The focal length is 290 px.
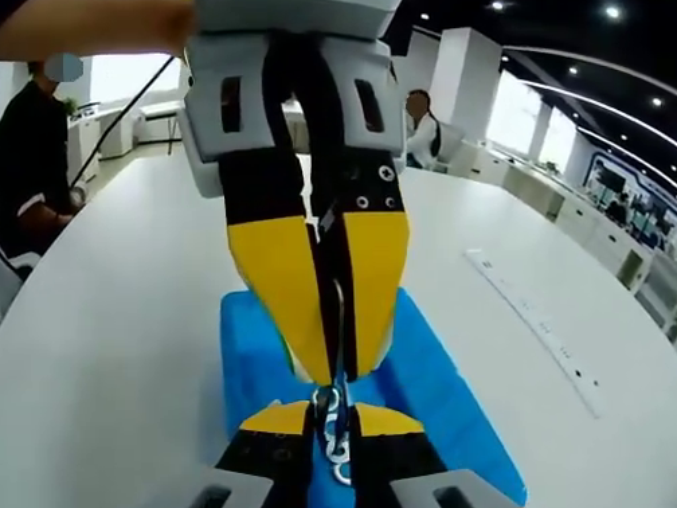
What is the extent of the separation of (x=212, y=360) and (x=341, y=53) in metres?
0.195

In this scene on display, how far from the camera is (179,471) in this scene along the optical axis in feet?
0.337

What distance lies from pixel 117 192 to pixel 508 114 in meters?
5.534

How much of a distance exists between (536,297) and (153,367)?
1.444ft

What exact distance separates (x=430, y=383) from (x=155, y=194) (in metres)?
0.459

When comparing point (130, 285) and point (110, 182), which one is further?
point (110, 182)

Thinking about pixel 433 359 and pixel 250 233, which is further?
pixel 433 359

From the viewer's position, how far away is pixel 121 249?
254 mm

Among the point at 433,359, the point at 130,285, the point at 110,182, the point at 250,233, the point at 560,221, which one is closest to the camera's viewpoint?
the point at 250,233

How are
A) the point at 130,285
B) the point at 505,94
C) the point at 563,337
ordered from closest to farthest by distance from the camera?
1. the point at 130,285
2. the point at 563,337
3. the point at 505,94

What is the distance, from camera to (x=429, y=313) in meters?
0.259

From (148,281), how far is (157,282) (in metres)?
0.011

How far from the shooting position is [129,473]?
89mm

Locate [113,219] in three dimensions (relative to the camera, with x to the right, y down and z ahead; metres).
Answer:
(-0.310, -0.055, 0.303)

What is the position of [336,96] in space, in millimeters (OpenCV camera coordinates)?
(0, -55, 89)

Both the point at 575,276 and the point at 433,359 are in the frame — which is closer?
the point at 433,359

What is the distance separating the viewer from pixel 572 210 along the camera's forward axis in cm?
185.0

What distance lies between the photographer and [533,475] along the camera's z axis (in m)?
0.121

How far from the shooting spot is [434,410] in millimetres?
146

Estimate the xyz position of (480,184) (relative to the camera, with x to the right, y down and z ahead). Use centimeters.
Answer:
(48.9, -24.8, 88.2)

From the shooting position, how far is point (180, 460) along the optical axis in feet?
0.357

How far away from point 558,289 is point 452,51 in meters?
4.429

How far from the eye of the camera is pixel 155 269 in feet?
0.783
